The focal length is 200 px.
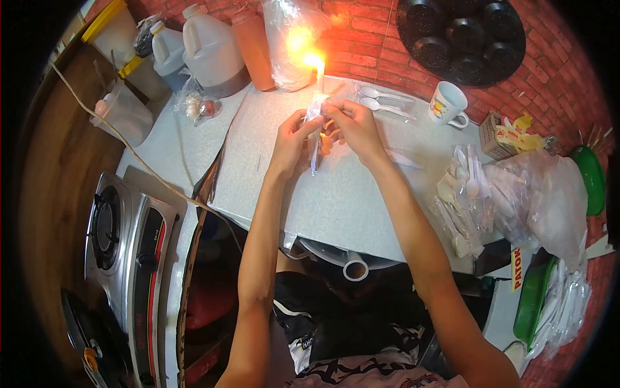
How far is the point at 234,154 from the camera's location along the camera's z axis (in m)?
0.429

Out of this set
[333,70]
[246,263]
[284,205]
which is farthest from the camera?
[333,70]

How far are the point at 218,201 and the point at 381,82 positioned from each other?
0.517m

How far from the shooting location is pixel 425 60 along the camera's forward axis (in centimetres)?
31.7

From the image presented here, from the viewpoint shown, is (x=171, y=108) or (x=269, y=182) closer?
(x=269, y=182)

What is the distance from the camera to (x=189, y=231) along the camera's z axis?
385 mm

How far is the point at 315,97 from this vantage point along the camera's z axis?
344 millimetres

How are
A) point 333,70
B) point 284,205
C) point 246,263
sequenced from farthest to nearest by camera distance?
point 333,70 → point 284,205 → point 246,263

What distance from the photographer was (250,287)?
31.9 cm

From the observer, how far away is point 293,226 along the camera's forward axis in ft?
1.282

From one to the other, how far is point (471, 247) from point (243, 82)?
708 mm

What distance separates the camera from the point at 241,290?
321 mm

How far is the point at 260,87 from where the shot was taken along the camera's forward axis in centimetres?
45.7

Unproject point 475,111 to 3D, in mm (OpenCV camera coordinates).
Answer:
(460, -257, 403)

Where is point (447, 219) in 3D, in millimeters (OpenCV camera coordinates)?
(287, 46, 372)

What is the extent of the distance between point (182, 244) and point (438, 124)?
0.714 m

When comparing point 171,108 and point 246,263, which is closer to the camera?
point 246,263

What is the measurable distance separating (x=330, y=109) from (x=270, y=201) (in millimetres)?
195

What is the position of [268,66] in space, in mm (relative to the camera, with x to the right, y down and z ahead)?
(-125, -326, 397)

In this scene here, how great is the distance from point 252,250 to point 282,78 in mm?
397

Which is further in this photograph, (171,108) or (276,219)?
(171,108)

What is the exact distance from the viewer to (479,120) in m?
0.419

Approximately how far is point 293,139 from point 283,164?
0.157 feet
